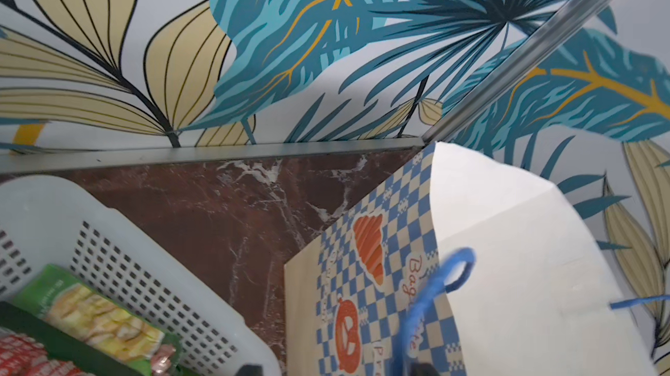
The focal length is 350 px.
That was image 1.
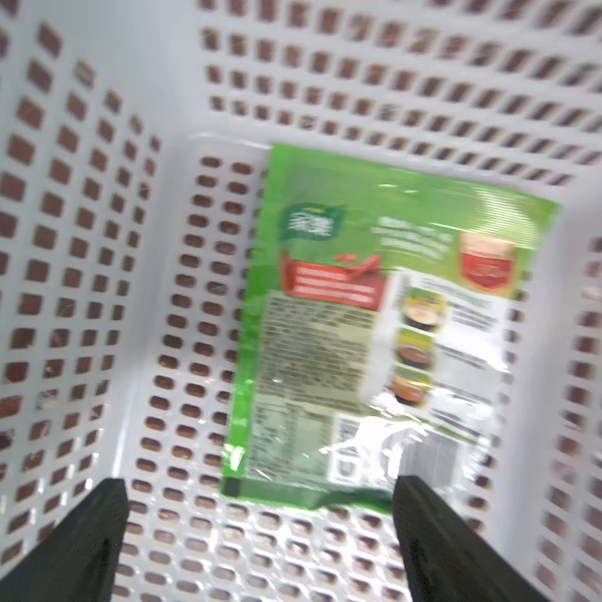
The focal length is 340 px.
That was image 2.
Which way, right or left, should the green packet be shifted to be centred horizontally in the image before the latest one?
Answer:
right
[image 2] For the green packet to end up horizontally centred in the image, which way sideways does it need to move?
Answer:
left
